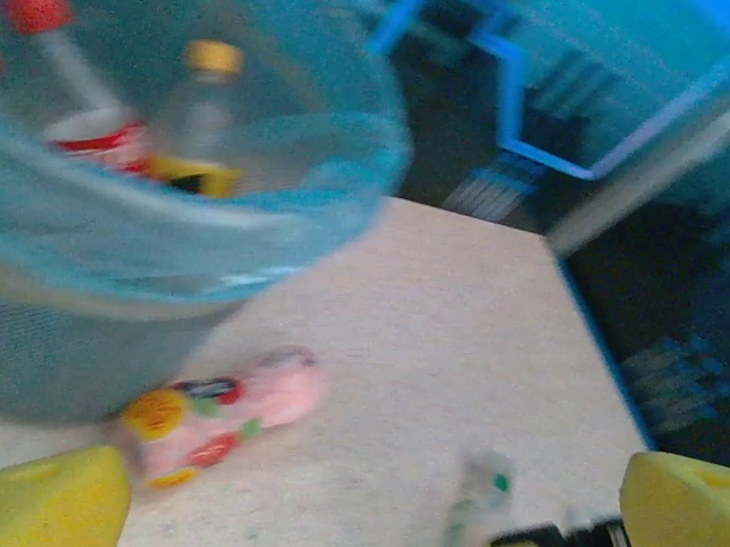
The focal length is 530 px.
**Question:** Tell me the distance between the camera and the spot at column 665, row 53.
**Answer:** 0.676 metres, roughly.

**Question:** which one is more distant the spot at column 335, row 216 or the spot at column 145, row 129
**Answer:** The spot at column 145, row 129 is more distant.

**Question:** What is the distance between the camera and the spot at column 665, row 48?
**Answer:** 0.667 metres or so.

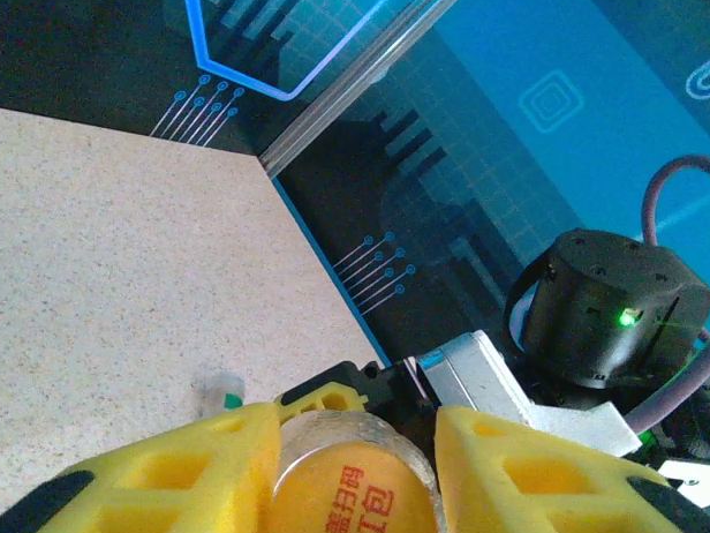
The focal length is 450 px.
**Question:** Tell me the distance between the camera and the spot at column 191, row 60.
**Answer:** 0.603 metres, roughly.

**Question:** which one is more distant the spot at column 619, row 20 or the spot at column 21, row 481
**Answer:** The spot at column 619, row 20 is more distant.

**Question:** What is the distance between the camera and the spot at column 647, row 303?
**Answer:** 0.192 metres or so.

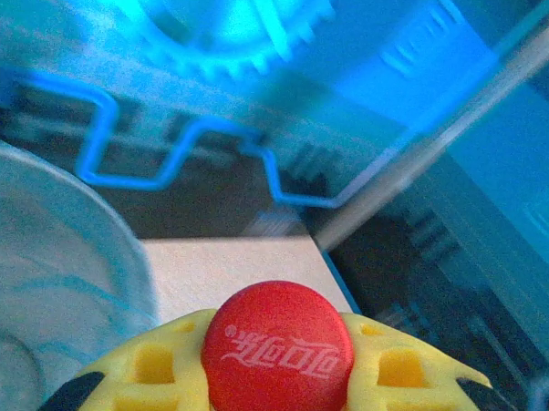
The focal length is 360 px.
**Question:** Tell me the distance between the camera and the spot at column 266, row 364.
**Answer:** 0.067 metres, roughly.

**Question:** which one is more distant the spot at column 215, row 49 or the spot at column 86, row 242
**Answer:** The spot at column 215, row 49 is more distant.

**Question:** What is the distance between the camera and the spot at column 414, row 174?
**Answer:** 0.841 metres or so.

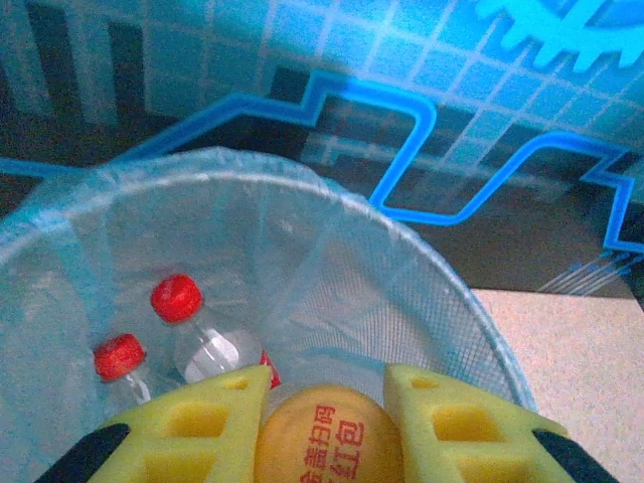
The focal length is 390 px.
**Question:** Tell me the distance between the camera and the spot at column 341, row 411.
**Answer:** 0.075 metres, roughly.

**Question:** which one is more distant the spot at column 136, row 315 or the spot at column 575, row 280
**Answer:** The spot at column 575, row 280 is more distant.

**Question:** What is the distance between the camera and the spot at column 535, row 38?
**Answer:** 0.282 metres or so.

